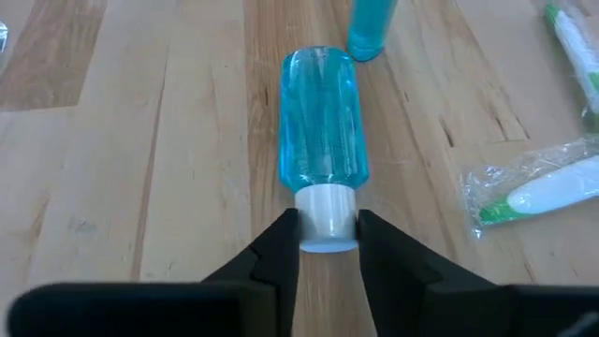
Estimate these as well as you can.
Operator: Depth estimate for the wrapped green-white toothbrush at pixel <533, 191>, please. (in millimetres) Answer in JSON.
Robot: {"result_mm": 116}
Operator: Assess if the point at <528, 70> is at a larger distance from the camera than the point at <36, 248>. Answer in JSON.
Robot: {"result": true}
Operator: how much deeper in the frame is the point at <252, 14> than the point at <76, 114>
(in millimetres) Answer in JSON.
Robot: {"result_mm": 33}
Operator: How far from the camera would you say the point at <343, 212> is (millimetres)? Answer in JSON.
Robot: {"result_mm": 101}
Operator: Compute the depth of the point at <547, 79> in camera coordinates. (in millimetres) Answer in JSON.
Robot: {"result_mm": 155}
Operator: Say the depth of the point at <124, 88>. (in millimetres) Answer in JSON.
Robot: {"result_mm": 159}
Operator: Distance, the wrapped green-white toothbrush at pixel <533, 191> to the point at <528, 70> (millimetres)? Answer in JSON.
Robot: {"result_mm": 80}
